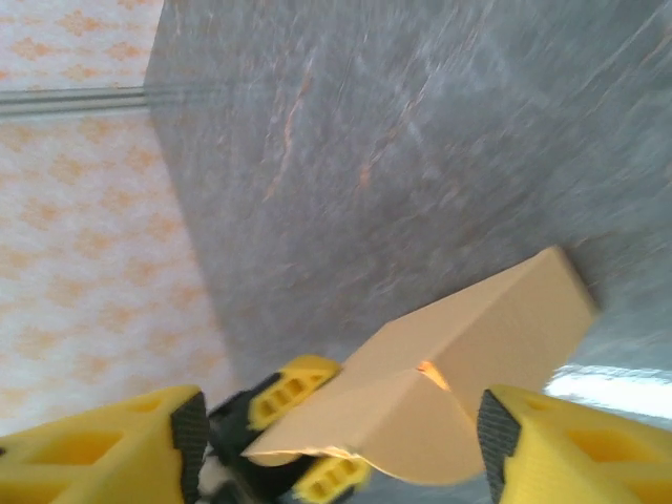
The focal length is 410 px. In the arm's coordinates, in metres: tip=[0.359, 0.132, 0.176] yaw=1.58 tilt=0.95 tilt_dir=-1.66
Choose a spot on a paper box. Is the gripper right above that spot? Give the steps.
Paper box: pixel (400, 406)
Where the gripper would land: (631, 251)
Error right in the picture ~ -0.015 m
Error up in the picture ~ -0.032 m
Picture right, in the arm's axes = (cos(yaw), sin(yaw)) = (cos(1.58), sin(1.58)) = (-0.009, 1.000)
Picture up, in the arm's axes = (-sin(yaw), cos(yaw)) = (-1.000, -0.009)
Move = error right * picture right + error up * picture up = -0.015 * (-0.009, 1.000) + (-0.032) * (-1.000, -0.009) = (0.032, -0.015) m
Target = tip + move = (0.359, 0.132) + (0.032, -0.015) = (0.391, 0.117) m
Length of the move = sqrt(0.032**2 + (-0.015)**2) = 0.035 m
Lined up (within 0.02 m)? 0.035 >= 0.02, so no
